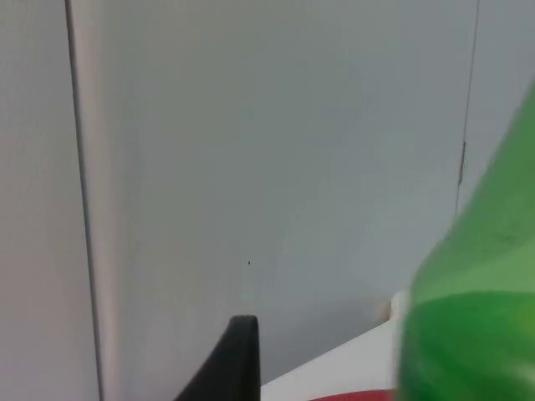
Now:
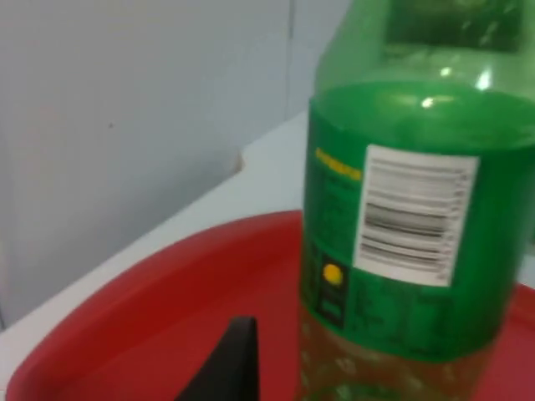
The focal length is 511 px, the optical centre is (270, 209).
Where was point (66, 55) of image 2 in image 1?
[213, 193]
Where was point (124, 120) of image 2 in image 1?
[264, 258]
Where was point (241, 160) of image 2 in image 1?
[390, 310]
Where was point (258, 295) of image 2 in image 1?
out of view
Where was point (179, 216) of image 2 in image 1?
[306, 368]
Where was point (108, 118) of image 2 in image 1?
[247, 254]
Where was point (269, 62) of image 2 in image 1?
[437, 206]
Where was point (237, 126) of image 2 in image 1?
[393, 271]
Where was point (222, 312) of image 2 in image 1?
out of view
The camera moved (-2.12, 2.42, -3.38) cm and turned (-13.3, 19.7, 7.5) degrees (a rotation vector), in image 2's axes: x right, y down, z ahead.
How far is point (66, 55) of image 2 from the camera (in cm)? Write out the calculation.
Same point in image 1: (213, 193)
Lens distortion: small
Without the rotation = (213, 193) rotated by (13.3, -19.7, -7.5) degrees = (3, 83)
Parallax in x = 3 − 66 = -63 px
Pixels from centre = 3 − 270 = -267 px
Depth = (focal length × move right − pixels from centre × move ahead) ÷ parallax = (511 × (-2.12) − (-267) × (-3.38)) ÷ (-63) = (-1083.32 − 902.46) ÷ (-63) = -1985.78 ÷ (-63) = 31.5 cm
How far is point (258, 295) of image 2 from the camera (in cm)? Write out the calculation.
Same point in image 1: out of view, so can't triangulate
Estimated depth ≈ 30.9 cm
